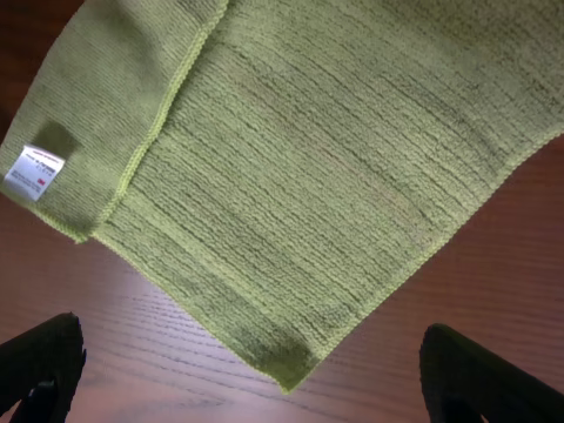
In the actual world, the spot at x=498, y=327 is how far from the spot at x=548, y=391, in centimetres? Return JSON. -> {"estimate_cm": 17.2}
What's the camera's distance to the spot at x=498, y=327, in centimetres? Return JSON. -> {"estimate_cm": 21.7}
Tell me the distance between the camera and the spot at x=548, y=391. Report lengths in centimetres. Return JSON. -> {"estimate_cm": 6.6}
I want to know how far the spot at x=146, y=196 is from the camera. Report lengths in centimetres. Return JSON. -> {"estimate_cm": 22.0}
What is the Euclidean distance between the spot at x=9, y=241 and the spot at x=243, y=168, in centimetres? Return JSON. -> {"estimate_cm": 16.8}
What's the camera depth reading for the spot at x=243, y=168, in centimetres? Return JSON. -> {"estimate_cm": 21.1}
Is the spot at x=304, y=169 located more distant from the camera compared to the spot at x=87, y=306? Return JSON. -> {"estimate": false}
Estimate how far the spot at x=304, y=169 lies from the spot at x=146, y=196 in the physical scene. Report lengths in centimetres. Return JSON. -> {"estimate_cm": 9.4}
